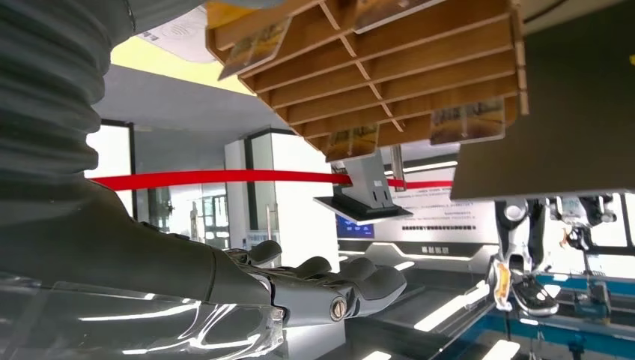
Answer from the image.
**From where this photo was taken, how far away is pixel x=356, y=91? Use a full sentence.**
Pixel x=356, y=91 sits 11.1 inches from the camera.

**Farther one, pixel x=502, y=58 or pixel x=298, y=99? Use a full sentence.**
Of the pair pixel x=502, y=58 and pixel x=298, y=99, the one farther out is pixel x=298, y=99.

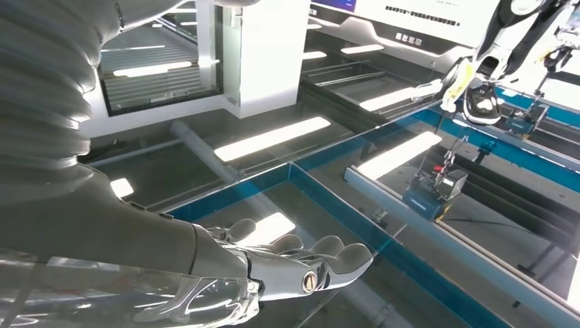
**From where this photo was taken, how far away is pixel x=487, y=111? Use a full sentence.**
Pixel x=487, y=111 sits 67.1 inches from the camera.

